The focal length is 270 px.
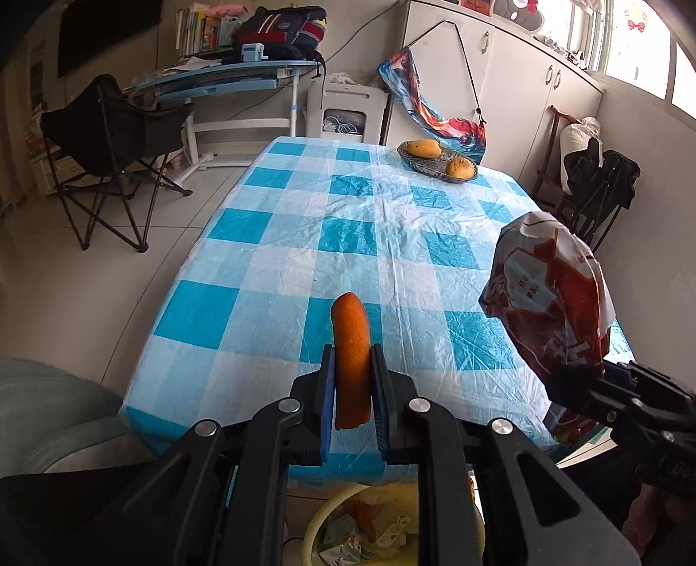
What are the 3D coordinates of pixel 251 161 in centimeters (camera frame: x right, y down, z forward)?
(-53.1, -67.0, 133.3)

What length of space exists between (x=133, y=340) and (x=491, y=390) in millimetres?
830

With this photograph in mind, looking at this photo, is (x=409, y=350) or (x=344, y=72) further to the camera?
(x=344, y=72)

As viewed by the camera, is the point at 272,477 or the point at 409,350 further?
the point at 409,350

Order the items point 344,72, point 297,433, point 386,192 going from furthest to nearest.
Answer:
1. point 344,72
2. point 386,192
3. point 297,433

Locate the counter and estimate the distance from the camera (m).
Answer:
[373, 227], 0.282 m

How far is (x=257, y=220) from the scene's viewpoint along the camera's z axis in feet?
0.880

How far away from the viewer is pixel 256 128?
129.7 cm

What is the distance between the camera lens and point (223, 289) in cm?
20.1

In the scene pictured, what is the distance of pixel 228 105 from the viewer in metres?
1.176

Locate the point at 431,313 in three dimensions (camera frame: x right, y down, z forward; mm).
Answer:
(66, 24, 211)

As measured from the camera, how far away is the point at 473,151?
3.657 ft

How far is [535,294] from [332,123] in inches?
50.91

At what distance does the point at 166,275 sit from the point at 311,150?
0.672 meters

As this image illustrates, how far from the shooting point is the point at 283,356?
0.169m

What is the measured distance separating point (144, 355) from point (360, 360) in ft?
0.504

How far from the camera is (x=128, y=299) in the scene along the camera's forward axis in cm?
67.1

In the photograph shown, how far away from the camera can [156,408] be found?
0.125 m
